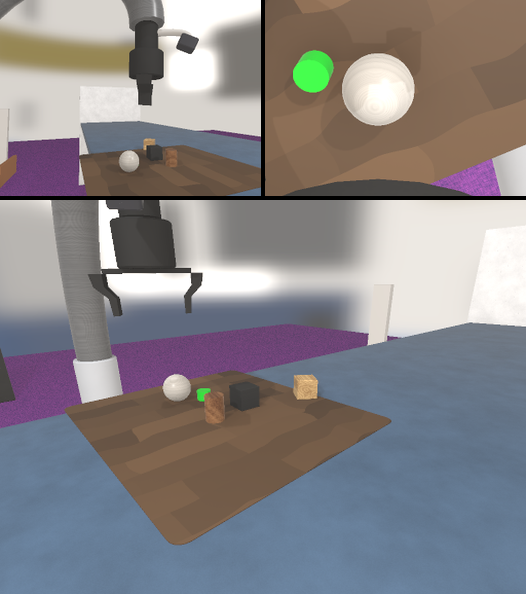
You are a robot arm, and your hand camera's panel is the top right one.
Q: Which one is less deep in the scene, pixel x=285, y=192 or the cap at x=313, y=71?
A: The cap at x=313, y=71.
Q: How much is the distance from the cap at x=313, y=71 to the ball at x=378, y=89 in millimetres?
A: Approximately 48 mm.
Q: I'm checking: the ball at x=378, y=89 further than 97 mm from the camera? Write 1 for yes and 0 for no.
A: 1
Q: Pixel x=440, y=32 from pixel x=476, y=89, distance in millimetres?
A: Approximately 46 mm.
Q: Guess how far pixel x=300, y=0 is from the lens. Use millimetres.
A: Approximately 253 mm.
Q: How far is pixel x=312, y=40 to pixel x=300, y=0 in millimetres?
A: Approximately 26 mm.
